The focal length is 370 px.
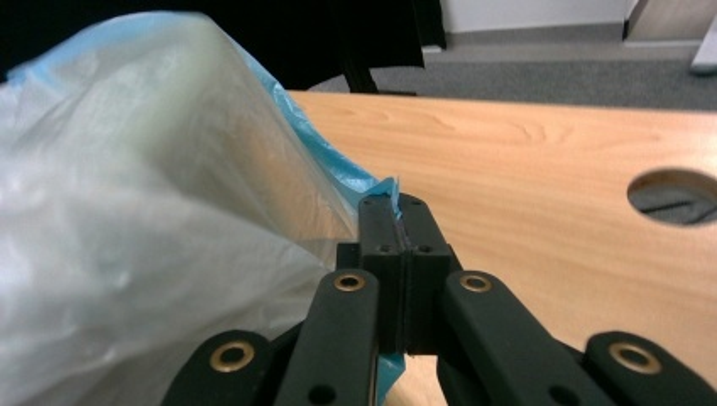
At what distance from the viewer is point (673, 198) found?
229mm

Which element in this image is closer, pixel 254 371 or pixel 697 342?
pixel 254 371

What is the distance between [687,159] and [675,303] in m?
0.110

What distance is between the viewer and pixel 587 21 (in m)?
1.386

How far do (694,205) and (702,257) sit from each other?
0.043 meters

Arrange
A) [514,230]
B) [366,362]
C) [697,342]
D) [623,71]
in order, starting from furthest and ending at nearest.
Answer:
[623,71] → [514,230] → [697,342] → [366,362]

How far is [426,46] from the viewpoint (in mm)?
1837

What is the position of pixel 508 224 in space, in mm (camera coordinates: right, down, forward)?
(106, 14, 256)

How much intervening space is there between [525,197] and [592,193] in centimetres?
4.2

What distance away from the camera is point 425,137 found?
35.9cm

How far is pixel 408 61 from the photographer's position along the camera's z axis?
1.452 meters

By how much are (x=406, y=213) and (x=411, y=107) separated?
32.4cm

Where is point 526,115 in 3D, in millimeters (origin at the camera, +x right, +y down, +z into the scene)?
(151, -78, 326)

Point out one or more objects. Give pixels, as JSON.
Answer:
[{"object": "bag", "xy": [144, 210]}]

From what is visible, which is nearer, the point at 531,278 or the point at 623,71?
the point at 531,278

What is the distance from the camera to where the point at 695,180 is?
228 millimetres

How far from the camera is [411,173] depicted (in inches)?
12.96

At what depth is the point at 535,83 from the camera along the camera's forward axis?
137.3 cm
